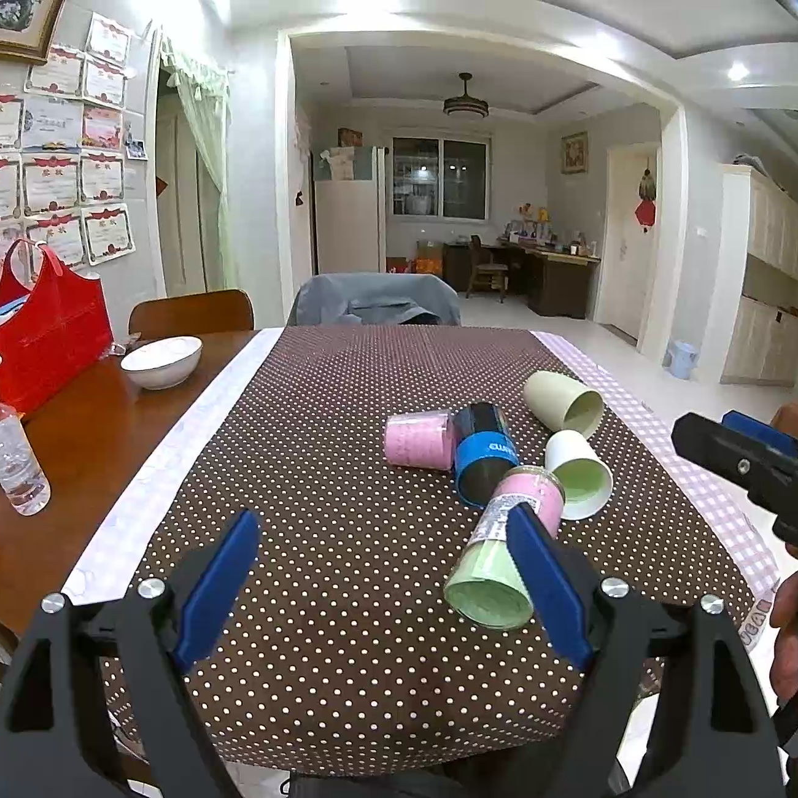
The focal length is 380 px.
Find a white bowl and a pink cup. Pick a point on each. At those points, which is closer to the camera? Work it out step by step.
White bowl: at (147, 372), depth ≈ 56.9 cm
Pink cup: at (415, 439), depth ≈ 38.9 cm
Depths: 38.9 < 56.9
Closer: pink cup
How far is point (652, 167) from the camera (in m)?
2.471
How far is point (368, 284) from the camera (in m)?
1.109
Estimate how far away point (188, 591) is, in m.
0.069
